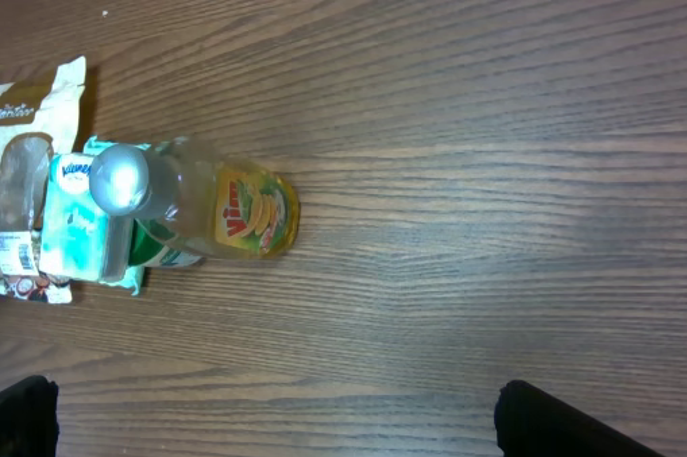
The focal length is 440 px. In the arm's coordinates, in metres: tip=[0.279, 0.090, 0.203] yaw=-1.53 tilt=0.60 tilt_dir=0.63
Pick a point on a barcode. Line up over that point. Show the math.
Barcode: at (26, 255)
Spot straight below the gripper: (402, 312)
Error right in the image ~ -0.316 m
Error up in the image ~ 0.040 m
Image right, in the arm's axes = (cos(yaw), sin(yaw)) = (cos(-1.53), sin(-1.53)) = (0.041, -0.999)
Image up, in the arm's axes = (-sin(yaw), cos(yaw)) = (0.999, 0.041)
Move = error right * image right + error up * image up = -0.316 * (0.041, -0.999) + 0.040 * (0.999, 0.041) = (0.027, 0.317) m
Goal = tip + move = (0.279, 0.090) + (0.027, 0.317) = (0.306, 0.407) m
Distance to move = sqrt(0.027**2 + 0.317**2) = 0.318 m
Lined up before the move (within 0.02 m)? 0.318 >= 0.02, so no
